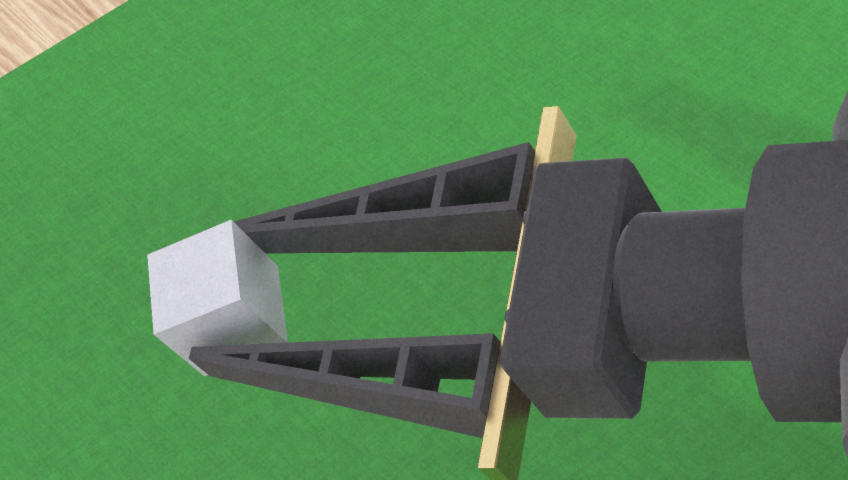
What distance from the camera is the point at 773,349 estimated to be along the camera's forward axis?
1.437 feet

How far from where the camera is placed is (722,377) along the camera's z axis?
738mm

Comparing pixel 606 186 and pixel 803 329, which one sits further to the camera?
pixel 606 186

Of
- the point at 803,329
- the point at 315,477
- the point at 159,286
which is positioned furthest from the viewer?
the point at 315,477

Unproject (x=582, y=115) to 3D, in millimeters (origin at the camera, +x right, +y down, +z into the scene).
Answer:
(83, -65, 861)

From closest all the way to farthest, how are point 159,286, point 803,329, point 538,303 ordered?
point 803,329 < point 538,303 < point 159,286

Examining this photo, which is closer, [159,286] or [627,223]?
[627,223]

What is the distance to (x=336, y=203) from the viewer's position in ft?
1.798

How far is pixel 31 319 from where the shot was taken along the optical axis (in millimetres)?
817

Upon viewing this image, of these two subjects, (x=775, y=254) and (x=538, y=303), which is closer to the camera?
(x=775, y=254)

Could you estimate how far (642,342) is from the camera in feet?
1.562

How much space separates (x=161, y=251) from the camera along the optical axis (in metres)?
0.559

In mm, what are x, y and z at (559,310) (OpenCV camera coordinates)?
(39, 20, 476)

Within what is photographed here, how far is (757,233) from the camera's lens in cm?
43.9

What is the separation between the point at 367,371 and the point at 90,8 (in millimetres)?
1960

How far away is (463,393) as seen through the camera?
2.466ft

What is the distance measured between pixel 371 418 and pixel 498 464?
27.9 cm

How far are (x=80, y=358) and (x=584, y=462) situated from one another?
252mm

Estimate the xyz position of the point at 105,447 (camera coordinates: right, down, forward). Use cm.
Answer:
(-14.7, 9.6, 75.8)

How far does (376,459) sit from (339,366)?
0.728 feet

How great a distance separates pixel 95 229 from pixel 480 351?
40.5 centimetres

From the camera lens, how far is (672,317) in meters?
0.467

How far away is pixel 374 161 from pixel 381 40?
95mm
